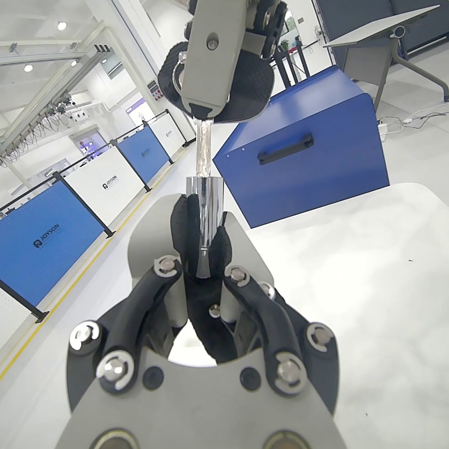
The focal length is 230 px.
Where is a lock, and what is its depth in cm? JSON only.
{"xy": [204, 201], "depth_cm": 10.8}
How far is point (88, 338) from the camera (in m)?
0.07
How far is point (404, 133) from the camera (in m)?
1.75
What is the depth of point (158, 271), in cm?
8.3
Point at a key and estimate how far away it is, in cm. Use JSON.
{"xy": [204, 152], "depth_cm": 11.6}
